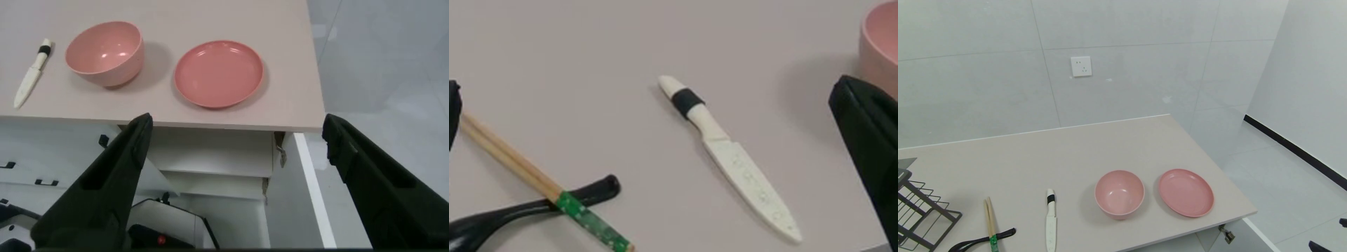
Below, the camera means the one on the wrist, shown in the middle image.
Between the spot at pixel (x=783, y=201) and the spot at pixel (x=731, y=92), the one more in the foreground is the spot at pixel (x=783, y=201).
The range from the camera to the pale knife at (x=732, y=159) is 401 millimeters.
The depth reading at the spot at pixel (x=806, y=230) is 365 millimeters.
